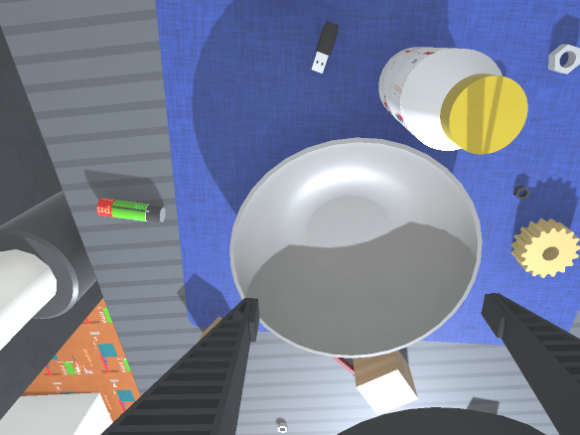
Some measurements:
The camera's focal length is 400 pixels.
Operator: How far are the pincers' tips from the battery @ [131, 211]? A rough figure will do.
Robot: approx 22 cm
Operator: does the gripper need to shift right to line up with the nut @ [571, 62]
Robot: yep
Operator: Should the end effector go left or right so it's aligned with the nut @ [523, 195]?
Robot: Right.
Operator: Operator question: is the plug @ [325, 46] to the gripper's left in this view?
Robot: yep
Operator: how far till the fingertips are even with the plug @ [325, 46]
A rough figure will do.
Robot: 14 cm from the fingertips.
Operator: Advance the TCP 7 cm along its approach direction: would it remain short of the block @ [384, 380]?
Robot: yep
